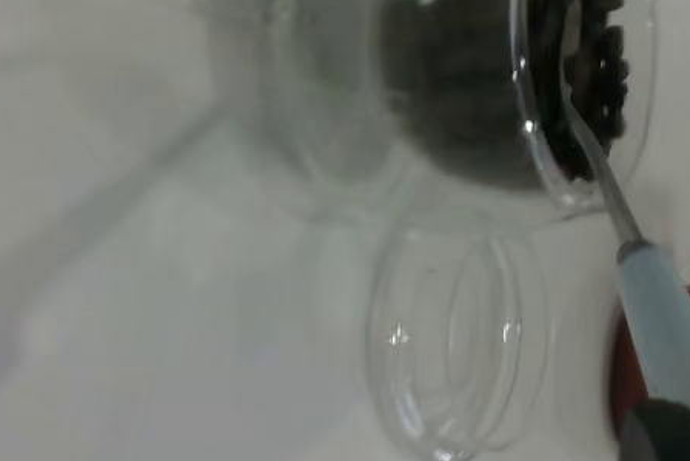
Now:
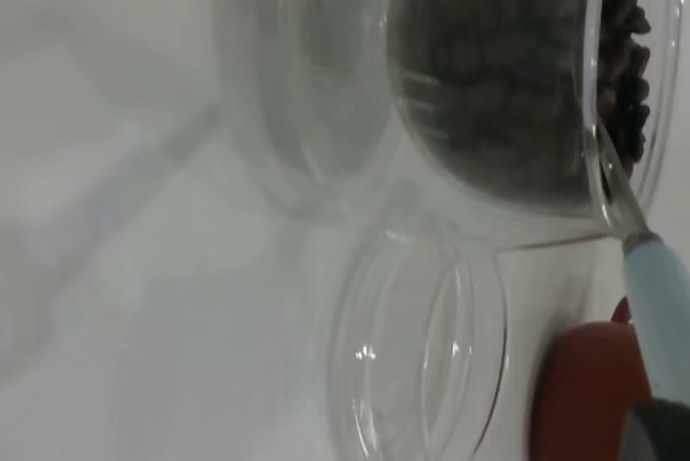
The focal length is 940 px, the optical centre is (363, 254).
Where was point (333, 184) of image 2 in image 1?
[347, 191]
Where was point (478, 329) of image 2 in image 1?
[527, 307]
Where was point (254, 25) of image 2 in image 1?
[248, 63]
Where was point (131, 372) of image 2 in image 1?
[165, 373]
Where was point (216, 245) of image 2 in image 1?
[233, 258]
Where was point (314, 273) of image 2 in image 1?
[337, 272]
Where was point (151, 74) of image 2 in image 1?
[153, 121]
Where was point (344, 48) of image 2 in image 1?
[336, 71]
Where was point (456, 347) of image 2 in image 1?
[508, 326]
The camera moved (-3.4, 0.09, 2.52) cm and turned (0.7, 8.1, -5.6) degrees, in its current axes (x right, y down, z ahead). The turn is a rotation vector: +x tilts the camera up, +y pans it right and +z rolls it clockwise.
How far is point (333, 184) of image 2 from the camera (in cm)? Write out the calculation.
Match in image 1: (347, 191)
Lens distortion: small
Corrected for the turn = (347, 191) rotated by (-0.7, -8.1, 5.6) degrees = (219, 194)
Parallax in x = 219 - 333 = -114 px
Pixels from centre = 219 - 363 = -144 px
Depth = (focal length · move right - pixels from centre · move ahead) / parallax = (940 · (-3.4) - (-144) · 2.52) / (-114) = (-3196 - (-362.88)) / (-114) = -2833.12 / (-114) = 24.9 cm
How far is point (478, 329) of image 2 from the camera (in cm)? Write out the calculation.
Match in image 1: (527, 307)
Lens distortion: small
Corrected for the turn = (527, 307) rotated by (-0.7, -8.1, 5.6) degrees = (386, 327)
Parallax in x = 386 - 478 = -92 px
Pixels from centre = 386 - 363 = 23 px
Depth = (focal length · move right - pixels from centre · move ahead) / parallax = (940 · (-3.4) - 23 · 2.52) / (-92) = (-3196 - 57.96) / (-92) = -3253.96 / (-92) = 35.4 cm
